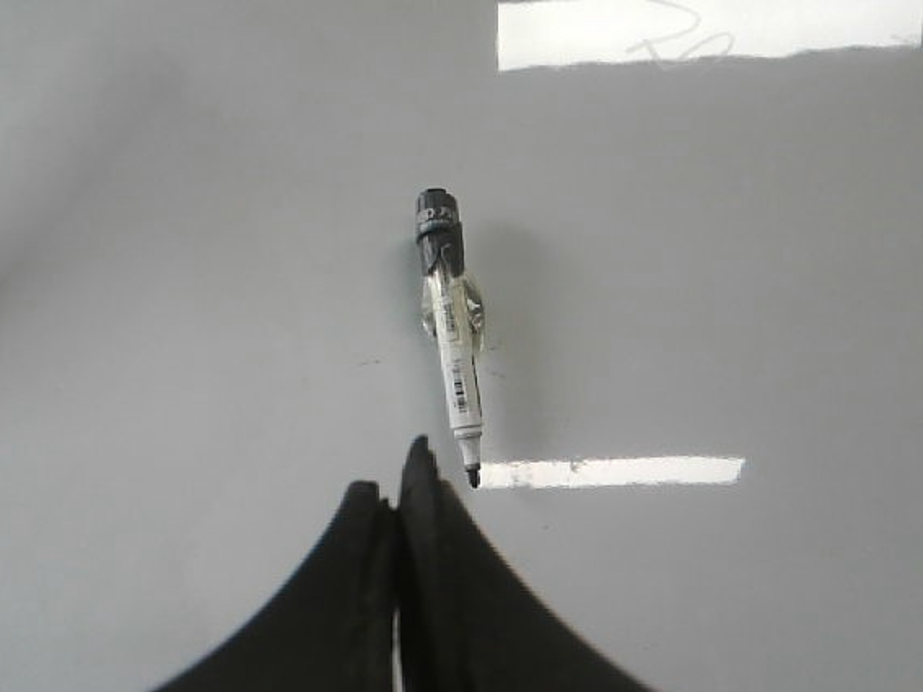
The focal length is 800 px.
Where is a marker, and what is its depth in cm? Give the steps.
Location: (440, 232)
Opposite edges: (431, 189), (480, 441)
Apparent size = sqrt((480 - 431)^2 + (441 - 189)^2) = 257 px
Actual size ≈ 11.6 cm
Distance = focal length * actual size / apparent size = 800 * 11.6 / 257 = 36.1 cm
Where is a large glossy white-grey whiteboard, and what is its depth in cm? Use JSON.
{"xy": [161, 342], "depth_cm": 38.1}
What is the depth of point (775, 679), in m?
0.336
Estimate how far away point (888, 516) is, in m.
0.350
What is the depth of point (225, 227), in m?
0.394
